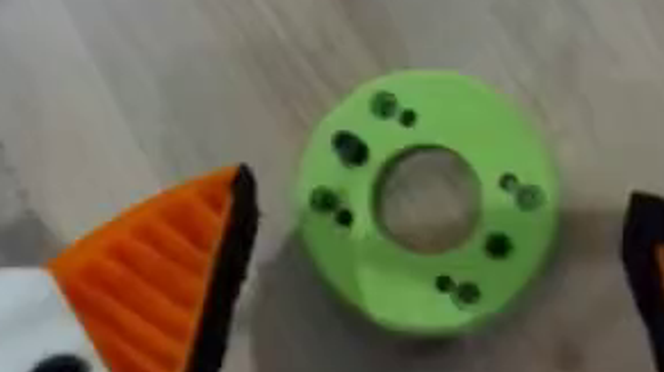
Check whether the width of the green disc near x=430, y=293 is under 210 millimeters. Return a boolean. true
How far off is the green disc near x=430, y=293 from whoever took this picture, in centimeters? ~27.5 centimeters
